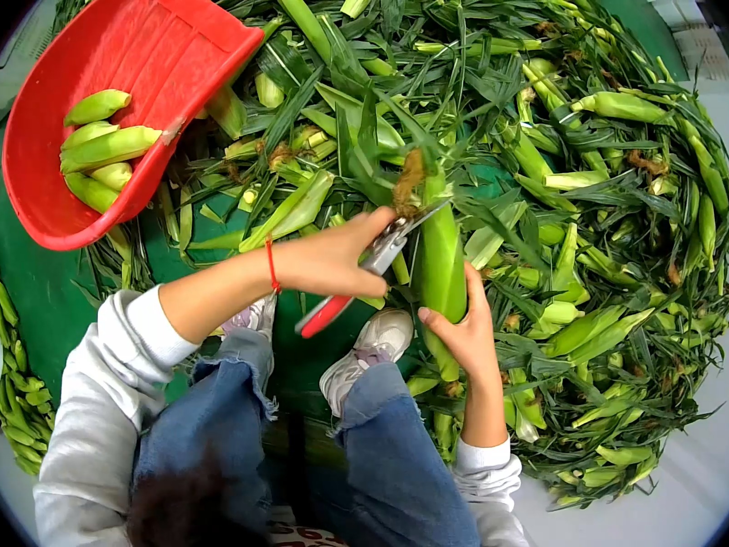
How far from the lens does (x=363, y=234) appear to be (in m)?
0.25

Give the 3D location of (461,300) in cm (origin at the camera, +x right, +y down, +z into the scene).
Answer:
(10.8, 3.0, 30.2)

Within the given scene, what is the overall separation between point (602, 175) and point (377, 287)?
578mm

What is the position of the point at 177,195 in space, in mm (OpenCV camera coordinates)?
(-338, -141, 411)

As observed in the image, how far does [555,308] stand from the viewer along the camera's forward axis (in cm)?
48.9

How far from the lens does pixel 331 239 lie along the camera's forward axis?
238 millimetres

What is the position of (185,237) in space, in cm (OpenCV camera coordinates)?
(-31.8, -6.3, 42.3)

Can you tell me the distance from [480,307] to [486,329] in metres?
0.03

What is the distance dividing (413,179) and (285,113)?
23.5 centimetres

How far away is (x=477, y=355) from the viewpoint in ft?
0.95

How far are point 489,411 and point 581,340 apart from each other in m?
0.37

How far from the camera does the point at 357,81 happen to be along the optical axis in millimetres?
347

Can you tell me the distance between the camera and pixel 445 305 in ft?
0.98

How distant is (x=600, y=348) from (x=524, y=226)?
0.34 meters

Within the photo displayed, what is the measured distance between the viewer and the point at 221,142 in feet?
1.27

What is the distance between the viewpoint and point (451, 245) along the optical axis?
274 mm

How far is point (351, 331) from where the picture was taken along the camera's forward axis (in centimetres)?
54.5
